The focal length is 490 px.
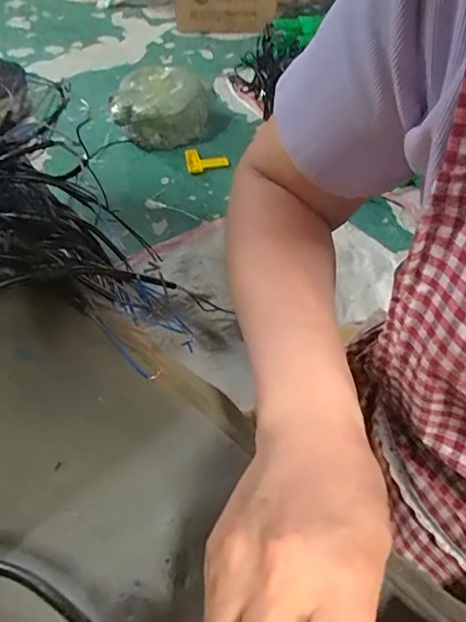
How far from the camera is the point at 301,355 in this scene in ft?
0.800

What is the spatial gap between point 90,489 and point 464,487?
21.0cm

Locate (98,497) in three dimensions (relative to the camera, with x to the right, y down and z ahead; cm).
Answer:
(-7.2, 10.0, 26.2)

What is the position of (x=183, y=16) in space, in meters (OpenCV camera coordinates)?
(-0.222, -1.322, 2.185)

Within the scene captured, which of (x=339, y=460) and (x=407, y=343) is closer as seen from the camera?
(x=339, y=460)

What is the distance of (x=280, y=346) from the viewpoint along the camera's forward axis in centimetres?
24.9

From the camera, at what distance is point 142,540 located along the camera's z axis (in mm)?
250

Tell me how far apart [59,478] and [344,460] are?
0.165 m

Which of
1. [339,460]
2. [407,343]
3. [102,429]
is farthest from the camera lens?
[102,429]

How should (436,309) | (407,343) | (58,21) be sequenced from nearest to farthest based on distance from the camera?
(436,309) → (407,343) → (58,21)

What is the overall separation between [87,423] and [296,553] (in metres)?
0.175

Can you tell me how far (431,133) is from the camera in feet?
0.655

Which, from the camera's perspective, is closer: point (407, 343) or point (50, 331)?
point (407, 343)

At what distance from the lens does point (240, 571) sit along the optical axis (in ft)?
0.555

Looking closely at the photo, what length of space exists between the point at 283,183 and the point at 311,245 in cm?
4.6

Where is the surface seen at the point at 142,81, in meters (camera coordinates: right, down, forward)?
(-0.305, -0.770, 1.632)

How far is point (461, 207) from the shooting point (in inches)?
7.76

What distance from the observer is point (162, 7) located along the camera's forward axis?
89.80 inches

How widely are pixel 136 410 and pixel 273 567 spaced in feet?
0.503

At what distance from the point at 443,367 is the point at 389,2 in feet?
0.526

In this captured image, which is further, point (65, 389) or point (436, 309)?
point (65, 389)

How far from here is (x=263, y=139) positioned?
32.5cm

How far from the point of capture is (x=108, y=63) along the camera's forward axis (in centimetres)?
200.5
